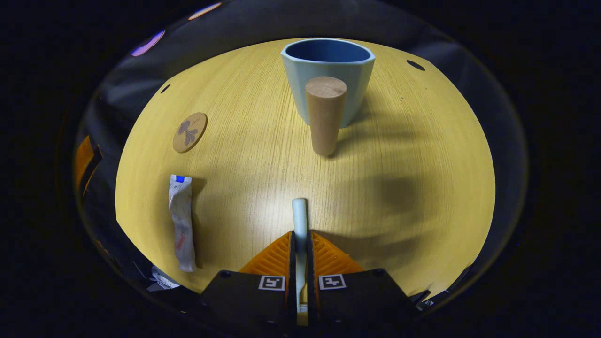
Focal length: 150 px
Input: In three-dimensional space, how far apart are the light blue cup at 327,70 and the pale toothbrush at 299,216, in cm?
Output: about 13.9 centimetres
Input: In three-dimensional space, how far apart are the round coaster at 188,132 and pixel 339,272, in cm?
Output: about 27.9 centimetres
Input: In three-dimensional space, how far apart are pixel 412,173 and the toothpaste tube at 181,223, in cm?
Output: about 28.7 centimetres
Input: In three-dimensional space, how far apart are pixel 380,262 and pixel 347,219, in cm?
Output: about 7.3 centimetres
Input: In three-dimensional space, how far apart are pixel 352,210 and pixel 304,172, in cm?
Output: about 6.5 centimetres
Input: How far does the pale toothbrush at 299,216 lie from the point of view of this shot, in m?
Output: about 0.136 metres
